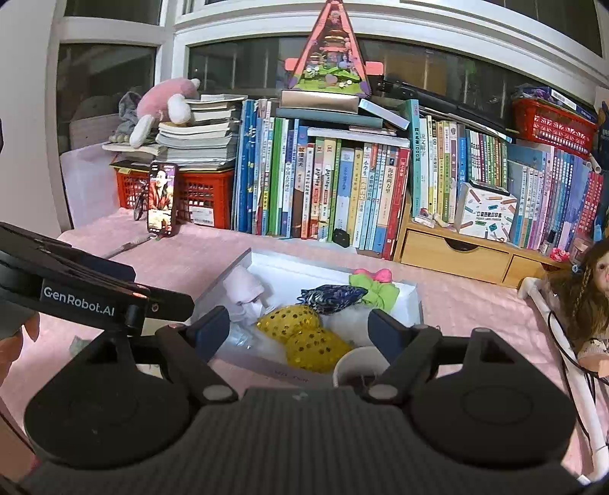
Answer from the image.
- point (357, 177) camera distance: 56.1 cm
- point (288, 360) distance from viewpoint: 30.1 cm
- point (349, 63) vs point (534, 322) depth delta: 13.8 cm
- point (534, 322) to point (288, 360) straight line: 44.4 cm
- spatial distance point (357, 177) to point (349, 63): 25.3 cm
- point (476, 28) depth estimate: 43.1 cm
